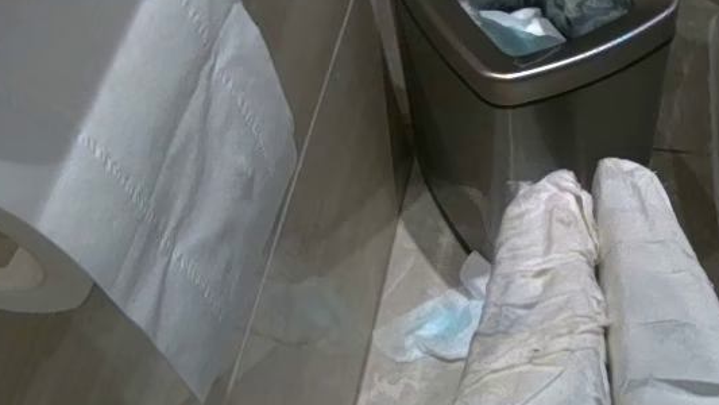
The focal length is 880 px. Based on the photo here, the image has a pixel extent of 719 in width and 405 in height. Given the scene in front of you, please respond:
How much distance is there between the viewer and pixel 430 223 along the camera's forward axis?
0.904 metres

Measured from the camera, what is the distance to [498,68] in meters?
0.586

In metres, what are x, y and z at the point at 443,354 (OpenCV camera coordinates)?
(0.082, 0.146, 0.841)

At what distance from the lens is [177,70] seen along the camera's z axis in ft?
0.788

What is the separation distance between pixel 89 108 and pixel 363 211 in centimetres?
57.7

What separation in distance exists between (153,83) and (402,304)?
0.664 metres

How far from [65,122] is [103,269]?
3.5 cm

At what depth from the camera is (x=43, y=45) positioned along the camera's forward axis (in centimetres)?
21.8

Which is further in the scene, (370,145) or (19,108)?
(370,145)

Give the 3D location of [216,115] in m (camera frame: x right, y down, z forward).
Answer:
(-0.039, -0.024, 0.261)

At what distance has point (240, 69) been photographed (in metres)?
0.268

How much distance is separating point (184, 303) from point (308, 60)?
38.7 centimetres

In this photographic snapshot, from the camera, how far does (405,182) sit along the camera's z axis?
36.37 inches

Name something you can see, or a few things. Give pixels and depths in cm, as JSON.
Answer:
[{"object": "bin", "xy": [524, 2], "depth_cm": 78.3}]

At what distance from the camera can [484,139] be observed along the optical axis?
653 millimetres

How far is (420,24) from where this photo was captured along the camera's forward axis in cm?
64.2
